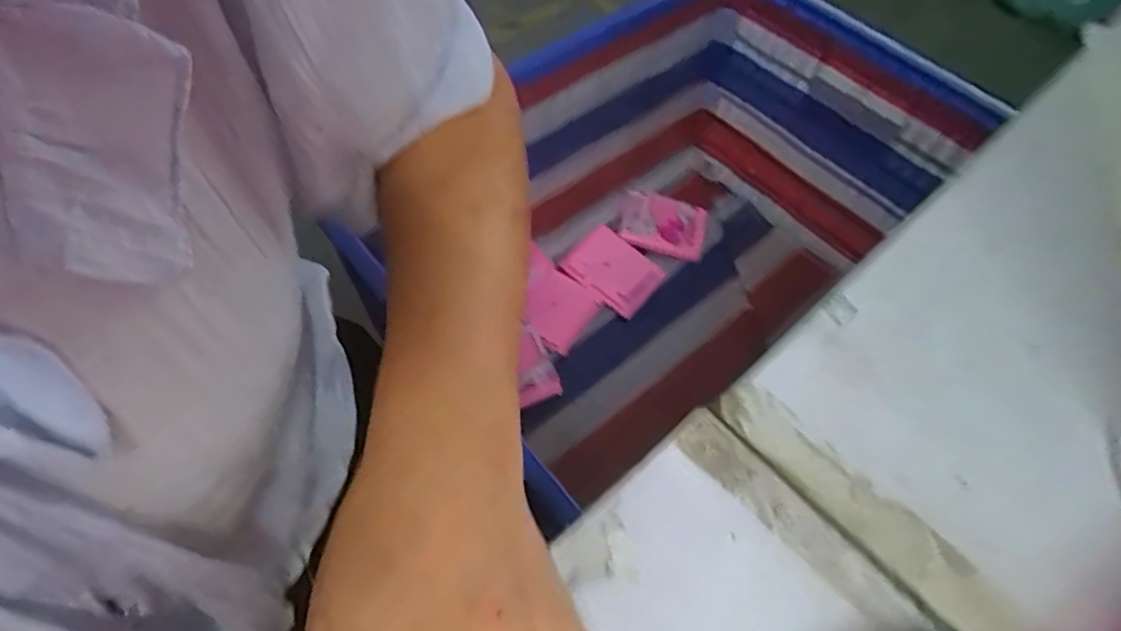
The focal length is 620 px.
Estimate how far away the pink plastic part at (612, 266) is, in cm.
115.2
